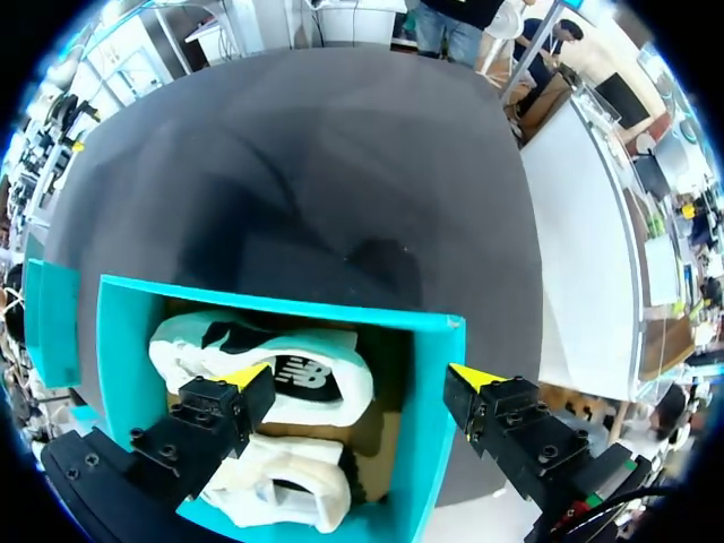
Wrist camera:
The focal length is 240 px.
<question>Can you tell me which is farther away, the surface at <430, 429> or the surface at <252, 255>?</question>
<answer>The more distant is the surface at <252, 255>.</answer>
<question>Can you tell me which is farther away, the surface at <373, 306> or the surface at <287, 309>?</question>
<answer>The more distant is the surface at <373, 306>.</answer>
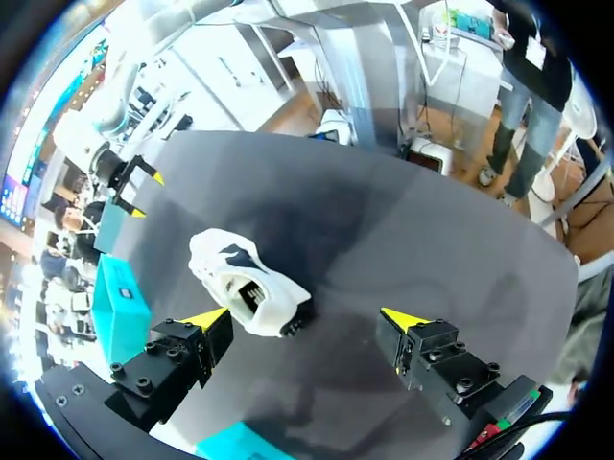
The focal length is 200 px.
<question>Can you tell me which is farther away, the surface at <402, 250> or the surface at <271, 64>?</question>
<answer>The more distant is the surface at <271, 64>.</answer>
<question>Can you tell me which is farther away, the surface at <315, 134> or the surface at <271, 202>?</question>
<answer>The more distant is the surface at <315, 134>.</answer>
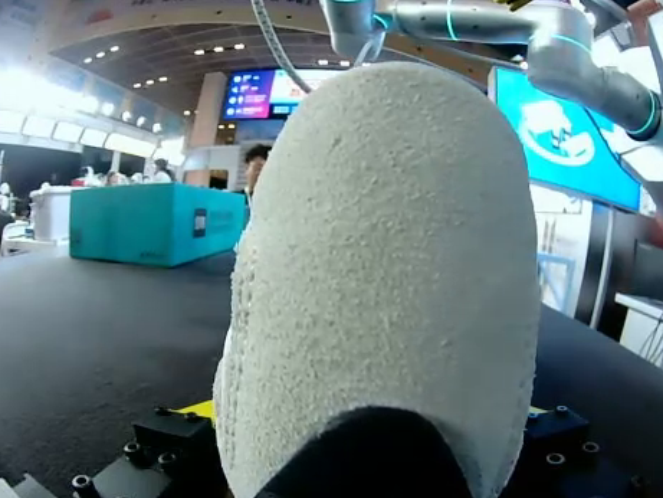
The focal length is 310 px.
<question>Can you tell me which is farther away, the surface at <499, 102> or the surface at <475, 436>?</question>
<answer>The more distant is the surface at <499, 102>.</answer>
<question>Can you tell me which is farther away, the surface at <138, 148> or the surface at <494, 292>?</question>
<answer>The more distant is the surface at <138, 148>.</answer>
